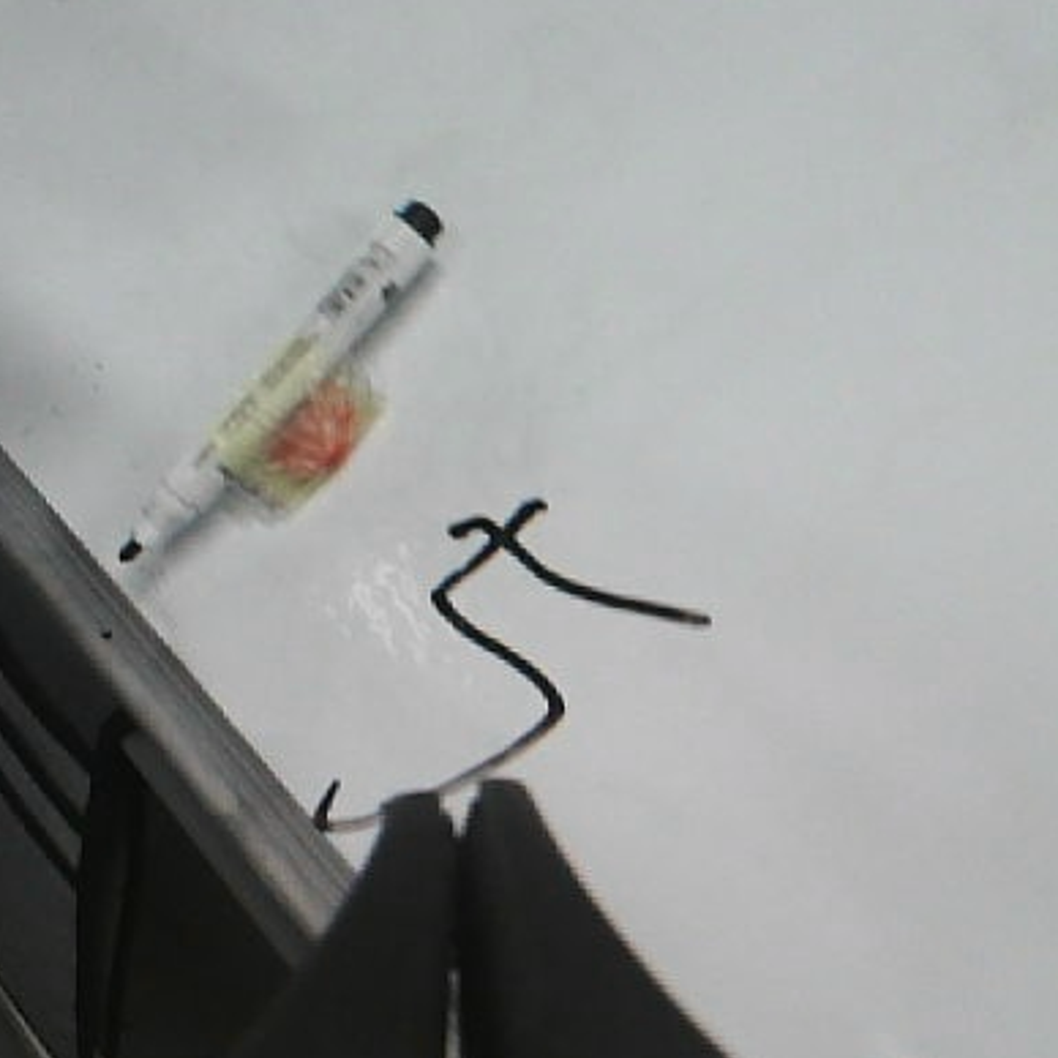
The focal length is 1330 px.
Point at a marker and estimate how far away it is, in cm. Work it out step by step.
Location: (402, 246)
Endpoints: (129, 560), (433, 213)
Size in pixels = sqrt((433 - 129)^2 + (560 - 213)^2) = 461 px
Real size: about 13.0 cm
Distance from the camera = focal length * real size / size in pixels = 1330 * 13.0 / 461 = 37.5 cm
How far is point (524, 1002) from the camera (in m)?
0.078
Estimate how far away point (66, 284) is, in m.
0.448
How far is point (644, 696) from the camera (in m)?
0.319
